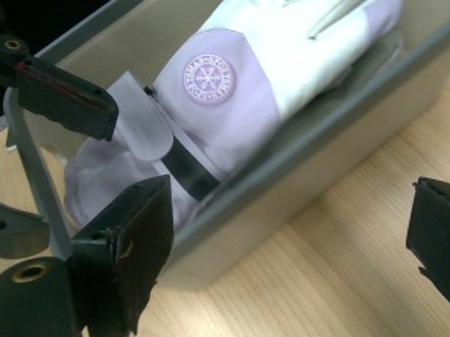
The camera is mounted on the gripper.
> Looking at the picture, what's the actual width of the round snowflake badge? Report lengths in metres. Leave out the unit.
0.029
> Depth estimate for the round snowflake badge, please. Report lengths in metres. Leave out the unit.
0.189
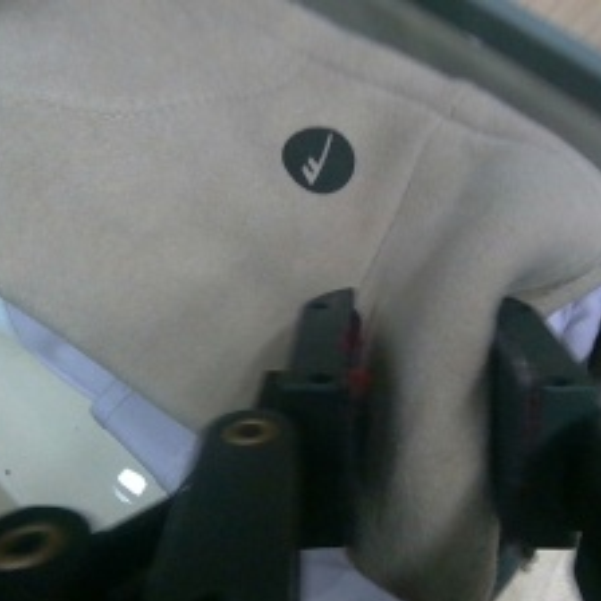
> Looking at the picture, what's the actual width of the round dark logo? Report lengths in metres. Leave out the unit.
0.014
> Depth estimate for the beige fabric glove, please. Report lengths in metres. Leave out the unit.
0.121
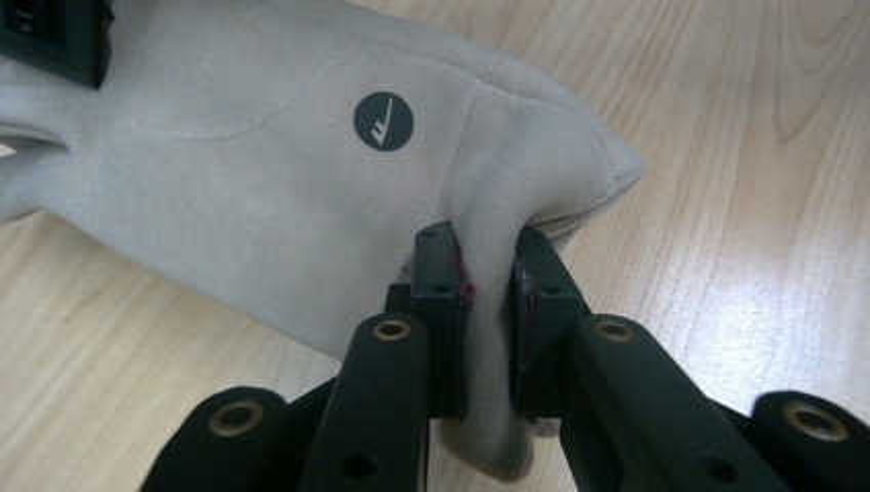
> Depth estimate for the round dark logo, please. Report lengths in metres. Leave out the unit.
0.126
